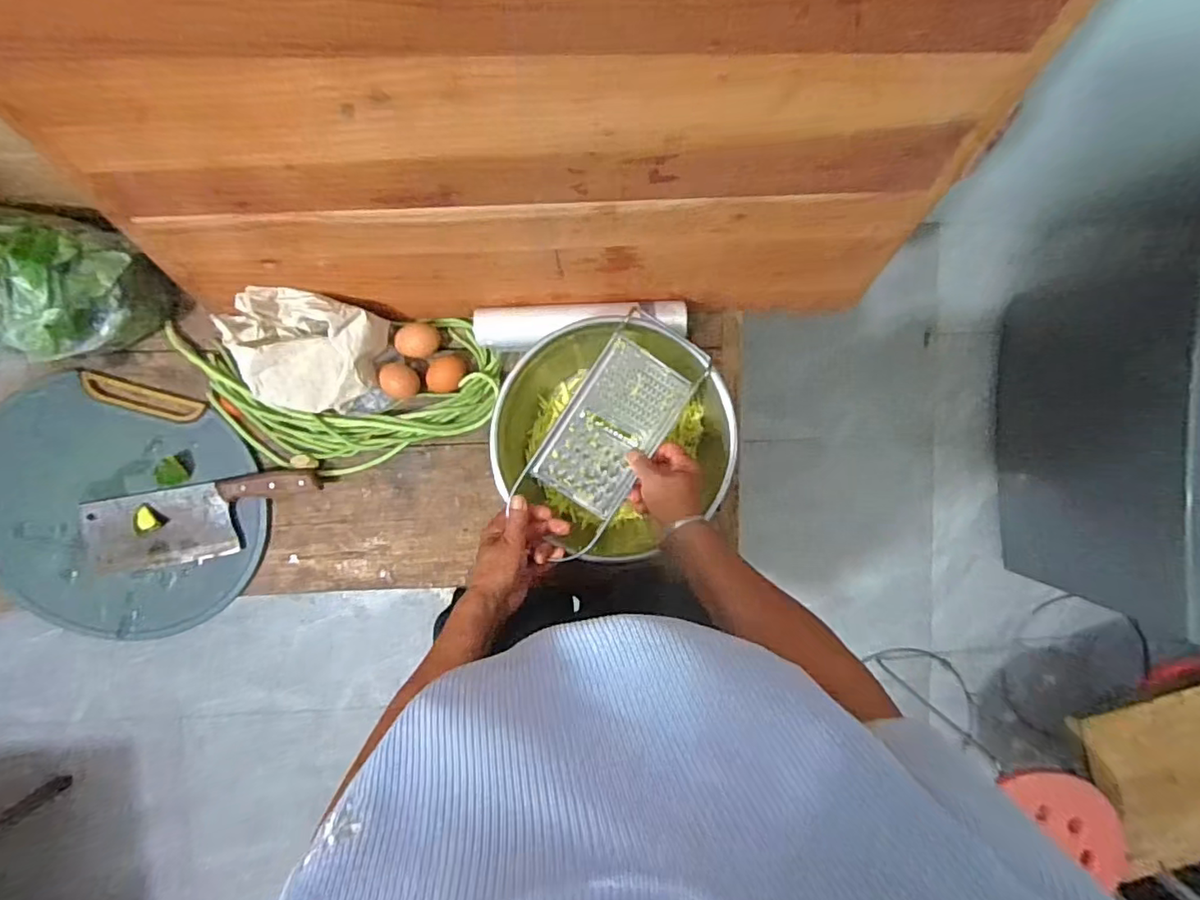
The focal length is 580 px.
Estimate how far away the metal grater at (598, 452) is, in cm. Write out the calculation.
Edges: (708, 359), (574, 557)
Real span ~ 26.0 cm
Apparent span = sqrt((708 - 574)**2 + (557 - 359)**2) = 239 px
Distance from the camera = focal length * real span / apparent span = 580 * 26.0 / 239 = 63.1 cm
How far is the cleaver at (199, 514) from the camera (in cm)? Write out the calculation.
Edges: (79, 527), (321, 487)
Real span ~ 30.4 cm
Apparent span = sqrt((321 - 79)**2 + (527 - 487)**2) = 245 px
Distance from the camera = focal length * real span / apparent span = 580 * 30.4 / 245 = 72.0 cm
